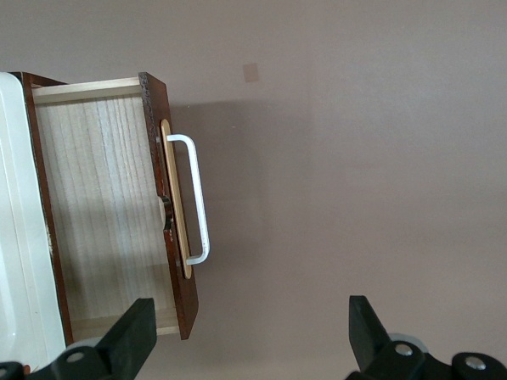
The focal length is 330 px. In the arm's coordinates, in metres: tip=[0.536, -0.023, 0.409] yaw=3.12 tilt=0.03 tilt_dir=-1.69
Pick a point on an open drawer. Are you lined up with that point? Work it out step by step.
Open drawer: at (102, 219)
Where the gripper would land: (265, 179)
Gap right in the image ≈ -0.213 m
Gap up in the image ≈ -0.031 m
Image right, in the arm's axes = (cos(yaw), sin(yaw)) = (cos(3.12), sin(3.12)) = (-1.000, 0.022)
Image up, in the arm's axes = (-sin(yaw), cos(yaw)) = (-0.022, -1.000)
Move = gap right × image right + gap up × image up = -0.213 × (-1.000, 0.022) + (-0.031) × (-0.022, -1.000) = (0.214, 0.026) m
New position = tip + move = (0.536, -0.023) + (0.214, 0.026) = (0.750, 0.003) m
Length of the move = √(0.214² + 0.026²) = 0.216 m
Lined up (within 0.02 m)? 0.216 ≥ 0.02, so no
